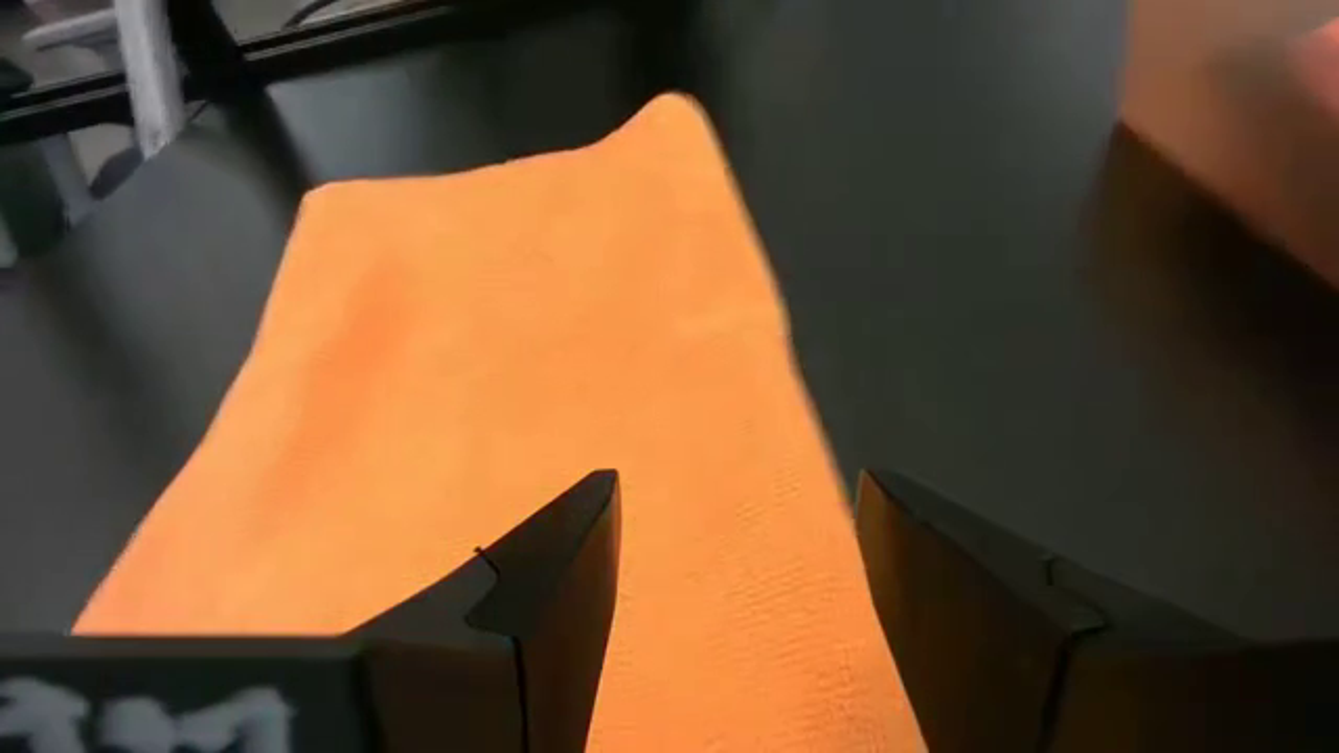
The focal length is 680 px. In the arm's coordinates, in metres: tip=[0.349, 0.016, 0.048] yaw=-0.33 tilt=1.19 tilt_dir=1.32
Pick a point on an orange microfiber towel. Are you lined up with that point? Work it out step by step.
Orange microfiber towel: pixel (524, 335)
Where the gripper would land, going straight down: (770, 651)
Error right in the picture ~ -0.073 m
Error up in the picture ~ 0.119 m
Picture right, in the arm's axes = (cos(yaw), sin(yaw)) = (cos(-0.33), sin(-0.33)) = (0.946, -0.324)
Picture up, in the arm's axes = (-sin(yaw), cos(yaw)) = (0.324, 0.946)
Move = error right * picture right + error up * picture up = -0.073 * (0.946, -0.324) + 0.119 * (0.324, 0.946) = (-0.031, 0.136) m
Goal = tip + move = (0.349, 0.016) + (-0.031, 0.136) = (0.318, 0.152) m
Distance to move = sqrt((-0.031)**2 + 0.136**2) = 0.139 m
Lined up (within 0.02 m)? 0.139 >= 0.02, so no
